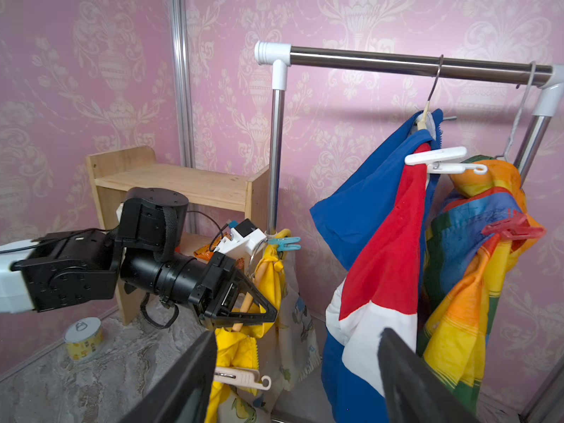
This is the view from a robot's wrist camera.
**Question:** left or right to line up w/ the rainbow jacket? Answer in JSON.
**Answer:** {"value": "right"}

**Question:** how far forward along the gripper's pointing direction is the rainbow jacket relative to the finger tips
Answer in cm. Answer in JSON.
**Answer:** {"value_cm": 11.4}

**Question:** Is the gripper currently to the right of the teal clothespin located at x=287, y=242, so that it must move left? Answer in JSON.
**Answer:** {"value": true}

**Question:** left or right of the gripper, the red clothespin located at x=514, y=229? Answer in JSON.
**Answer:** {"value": "right"}

